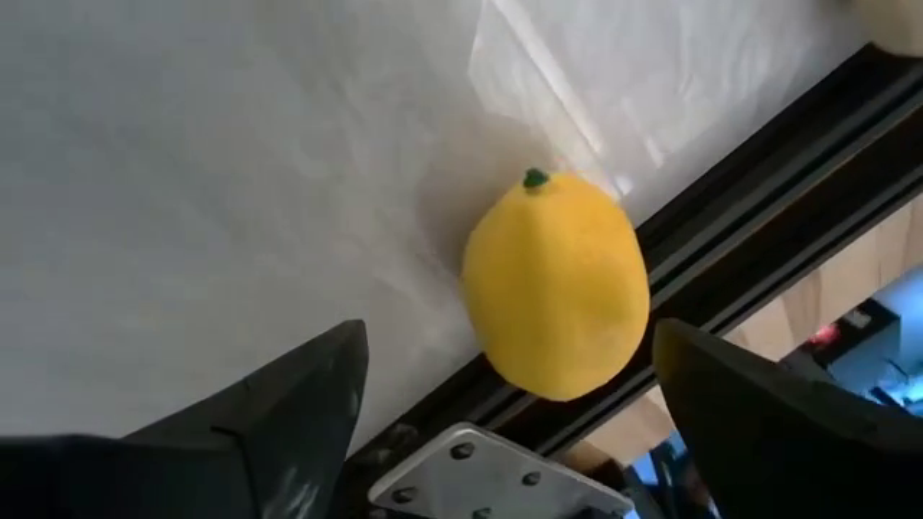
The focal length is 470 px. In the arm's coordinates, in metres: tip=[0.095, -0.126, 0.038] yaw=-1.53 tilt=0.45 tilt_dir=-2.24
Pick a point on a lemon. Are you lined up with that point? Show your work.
Lemon: pixel (555, 286)
Spot straight below the gripper: (511, 342)
Error right in the picture ≈ 0.009 m
Error up in the picture ≈ 0.016 m
Picture right, in the arm's axes = (cos(yaw), sin(yaw)) = (cos(-1.53), sin(-1.53)) = (0.041, -0.999)
Picture up, in the arm's axes = (-sin(yaw), cos(yaw)) = (0.999, 0.041)
Move = error right × picture right + error up × picture up = 0.009 × (0.041, -0.999) + 0.016 × (0.999, 0.041) = (0.016, -0.008) m
Target = tip + move = (0.095, -0.126) + (0.016, -0.008) = (0.111, -0.134) m
Length of the move = √(0.016² + (-0.008)²) = 0.018 m
Lined up (within 0.02 m)? 0.018 < 0.02, so yes
